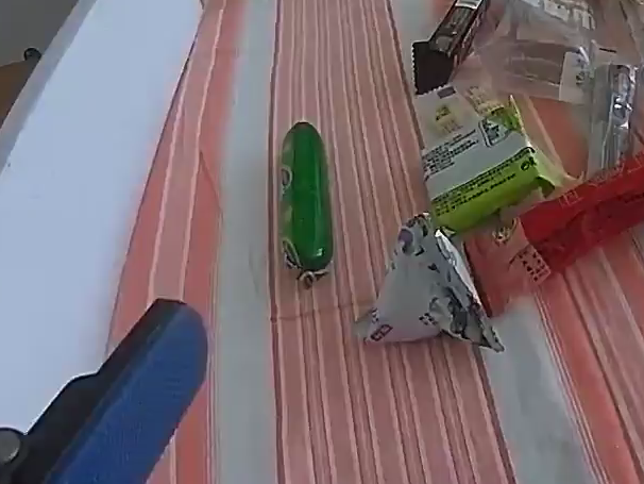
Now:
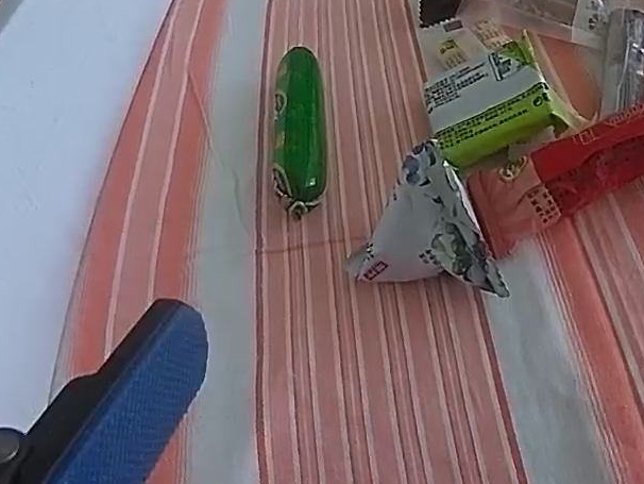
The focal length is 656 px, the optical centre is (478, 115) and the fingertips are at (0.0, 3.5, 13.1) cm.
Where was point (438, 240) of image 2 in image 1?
[435, 304]
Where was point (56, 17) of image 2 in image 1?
[74, 108]
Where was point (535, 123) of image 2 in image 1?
[524, 186]
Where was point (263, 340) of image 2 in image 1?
[281, 401]
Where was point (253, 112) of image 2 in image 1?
[262, 186]
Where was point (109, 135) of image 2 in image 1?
[129, 213]
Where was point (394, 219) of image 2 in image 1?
[394, 286]
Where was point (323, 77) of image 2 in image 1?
[326, 150]
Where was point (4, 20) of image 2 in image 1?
[27, 110]
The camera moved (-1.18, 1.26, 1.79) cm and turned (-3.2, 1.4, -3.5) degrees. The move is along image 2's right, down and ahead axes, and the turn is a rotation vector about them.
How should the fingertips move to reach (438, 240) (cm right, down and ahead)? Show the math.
In image 1: (435, 304)
Lens distortion: small
Without the rotation = (435, 304) rotated by (3.2, -1.4, 3.5) degrees = (409, 262)
Parallax in x = 409 - 438 = -29 px
Pixels from centre = 409 - 478 = -69 px
Depth = (focal length * move right - pixels from centre * move ahead) / parallax = (656 * (-1.18) - (-69) * 1.79) / (-29) = (-774.08 - (-123.51)) / (-29) = -650.57 / (-29) = 22.4 cm
Right of the camera = (x - centre x) * depth / focal length = (438 - 478) * 22.4 / 656 = -1.4 cm
Down from the camera = (y - centre y) * depth / focal length = (240 - 115) * 22.4 / 656 = 4.3 cm
From the fingertips = (right, down, depth) - fingertips = (-1.4, 4.3, 22.4) - (0.0, 3.5, 13.1) = (-1.4, 0.8, 9.3) cm
Between the fingers? no
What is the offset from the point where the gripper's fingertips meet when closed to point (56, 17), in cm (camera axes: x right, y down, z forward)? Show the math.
In image 1: (74, 108)
Lens distortion: too large to triangulate
Estimated depth ~ 23.6 cm
Right of the camera ~ -18.0 cm
Down from the camera ~ -4.2 cm
From the fingertips = (right, down, depth) - fingertips = (-18.0, -4.2, 23.6) - (0.0, 3.5, 13.1) = (-18.0, -7.7, 10.5) cm
Between the fingers? no
